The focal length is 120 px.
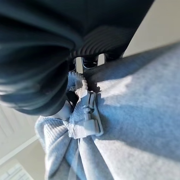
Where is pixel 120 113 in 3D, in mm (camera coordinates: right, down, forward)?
(23, 17, 89)

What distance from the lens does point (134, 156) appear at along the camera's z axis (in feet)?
0.254

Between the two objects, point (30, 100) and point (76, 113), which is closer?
point (30, 100)

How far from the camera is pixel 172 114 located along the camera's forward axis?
69mm

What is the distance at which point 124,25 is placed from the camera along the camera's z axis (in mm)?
72

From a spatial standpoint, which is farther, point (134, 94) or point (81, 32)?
point (134, 94)

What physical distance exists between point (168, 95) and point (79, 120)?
0.060m

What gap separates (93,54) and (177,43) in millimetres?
53

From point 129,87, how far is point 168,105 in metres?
0.026

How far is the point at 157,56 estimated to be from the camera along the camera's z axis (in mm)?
79

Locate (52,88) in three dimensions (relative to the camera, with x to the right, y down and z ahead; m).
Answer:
(-0.023, -0.001, 0.070)

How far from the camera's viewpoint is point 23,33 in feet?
0.140

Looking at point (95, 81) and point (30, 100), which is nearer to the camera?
point (30, 100)

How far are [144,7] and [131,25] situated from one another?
0.013 metres

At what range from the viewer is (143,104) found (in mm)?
81

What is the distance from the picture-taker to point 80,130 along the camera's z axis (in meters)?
0.090

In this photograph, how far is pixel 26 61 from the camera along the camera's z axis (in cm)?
4.9
